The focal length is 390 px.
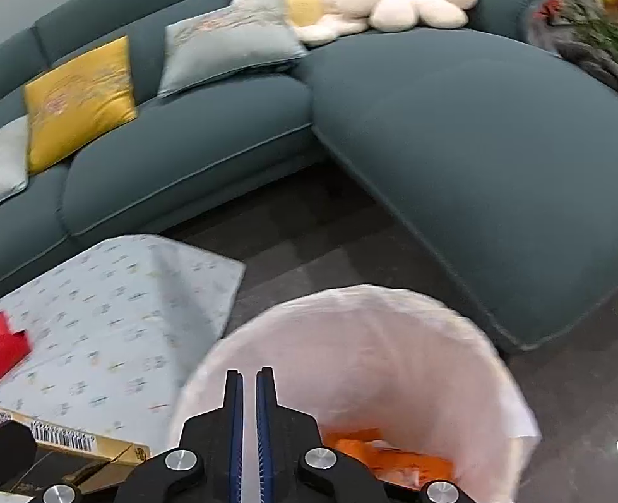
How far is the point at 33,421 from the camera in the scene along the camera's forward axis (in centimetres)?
10.3

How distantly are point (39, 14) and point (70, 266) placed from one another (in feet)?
4.406

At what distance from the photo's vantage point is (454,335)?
282 mm

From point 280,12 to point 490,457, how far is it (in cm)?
126.0

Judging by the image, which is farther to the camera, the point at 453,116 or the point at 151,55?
the point at 151,55

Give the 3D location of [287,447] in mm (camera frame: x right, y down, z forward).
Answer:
(-4, 44, 82)

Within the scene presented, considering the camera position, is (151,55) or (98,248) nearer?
(98,248)

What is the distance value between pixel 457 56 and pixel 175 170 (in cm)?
74.1

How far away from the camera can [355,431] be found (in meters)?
0.437

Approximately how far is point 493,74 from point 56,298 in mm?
906

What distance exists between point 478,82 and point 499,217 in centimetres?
38.4

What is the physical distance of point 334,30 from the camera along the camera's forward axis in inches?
46.04

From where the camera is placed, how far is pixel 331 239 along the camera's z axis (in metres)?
1.079

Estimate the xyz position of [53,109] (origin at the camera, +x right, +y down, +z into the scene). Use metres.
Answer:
(-0.776, -0.474, 0.983)

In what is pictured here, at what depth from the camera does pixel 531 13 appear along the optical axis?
37.22 inches

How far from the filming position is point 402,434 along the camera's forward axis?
0.400 metres

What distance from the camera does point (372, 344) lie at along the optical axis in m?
0.348

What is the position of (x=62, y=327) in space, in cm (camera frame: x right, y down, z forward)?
(-30.2, 9.0, 40.7)

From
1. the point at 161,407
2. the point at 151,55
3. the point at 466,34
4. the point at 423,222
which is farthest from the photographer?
the point at 151,55

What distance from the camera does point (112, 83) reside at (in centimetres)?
102.1

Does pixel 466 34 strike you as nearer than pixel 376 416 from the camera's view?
No

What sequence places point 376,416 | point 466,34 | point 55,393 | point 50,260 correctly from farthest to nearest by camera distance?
point 466,34
point 50,260
point 376,416
point 55,393

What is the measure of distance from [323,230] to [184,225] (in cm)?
48.4
